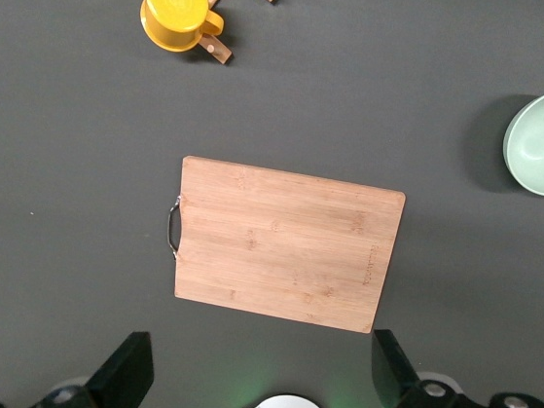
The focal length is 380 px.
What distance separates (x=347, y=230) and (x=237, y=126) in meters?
0.22

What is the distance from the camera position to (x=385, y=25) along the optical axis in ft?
1.60

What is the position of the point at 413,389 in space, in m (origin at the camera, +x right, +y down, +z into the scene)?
(0.041, 0.054, 0.107)

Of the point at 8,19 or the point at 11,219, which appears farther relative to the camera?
the point at 11,219

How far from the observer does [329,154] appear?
1.783 ft

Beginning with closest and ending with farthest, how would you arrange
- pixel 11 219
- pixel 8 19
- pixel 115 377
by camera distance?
pixel 115 377 < pixel 8 19 < pixel 11 219

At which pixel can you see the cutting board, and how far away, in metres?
(286, 256), 0.586 metres

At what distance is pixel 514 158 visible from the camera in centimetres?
49.4

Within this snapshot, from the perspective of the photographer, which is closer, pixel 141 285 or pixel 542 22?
pixel 542 22

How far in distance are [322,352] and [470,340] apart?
242 millimetres

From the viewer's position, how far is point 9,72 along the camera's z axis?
57.5cm

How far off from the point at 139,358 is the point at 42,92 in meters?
0.57

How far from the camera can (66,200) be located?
620 millimetres

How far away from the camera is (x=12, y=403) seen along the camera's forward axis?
2.496 feet

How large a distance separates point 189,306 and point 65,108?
1.199ft

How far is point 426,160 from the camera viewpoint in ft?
1.73

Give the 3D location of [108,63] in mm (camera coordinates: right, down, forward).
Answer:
(-234, -201, 552)

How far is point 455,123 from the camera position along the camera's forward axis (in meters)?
0.51
